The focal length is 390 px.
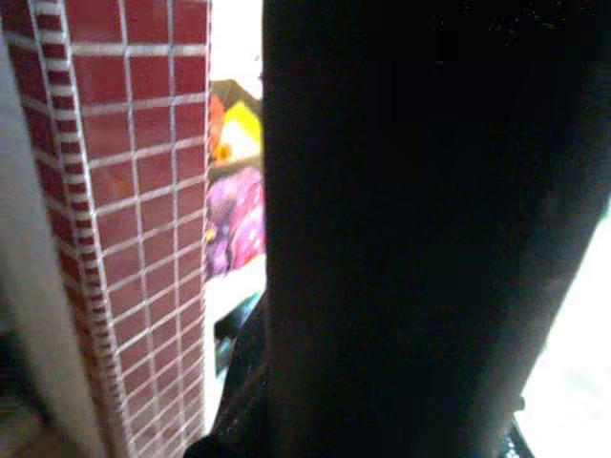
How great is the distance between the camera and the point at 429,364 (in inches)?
2.43

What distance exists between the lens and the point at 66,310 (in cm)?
45.3

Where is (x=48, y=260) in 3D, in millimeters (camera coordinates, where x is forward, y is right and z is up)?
(426, -283, -40)

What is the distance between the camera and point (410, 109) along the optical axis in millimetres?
50

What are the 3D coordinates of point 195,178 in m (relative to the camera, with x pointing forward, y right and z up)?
(0.425, -0.121, 0.050)

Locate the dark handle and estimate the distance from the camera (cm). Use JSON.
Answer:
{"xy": [410, 239], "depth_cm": 5.5}

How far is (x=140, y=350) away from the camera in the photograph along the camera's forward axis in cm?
47.2

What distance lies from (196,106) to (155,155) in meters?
0.064

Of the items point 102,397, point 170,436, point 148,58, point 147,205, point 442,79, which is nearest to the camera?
point 442,79

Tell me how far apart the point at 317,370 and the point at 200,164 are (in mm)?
386

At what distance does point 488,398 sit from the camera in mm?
65

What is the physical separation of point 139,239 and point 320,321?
0.374 m

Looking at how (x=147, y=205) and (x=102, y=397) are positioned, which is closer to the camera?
(x=147, y=205)

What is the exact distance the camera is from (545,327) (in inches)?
2.45

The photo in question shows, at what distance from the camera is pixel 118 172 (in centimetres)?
34.0

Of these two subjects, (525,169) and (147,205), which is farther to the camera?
(147,205)

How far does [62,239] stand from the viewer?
1.203ft

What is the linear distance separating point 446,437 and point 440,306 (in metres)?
0.027
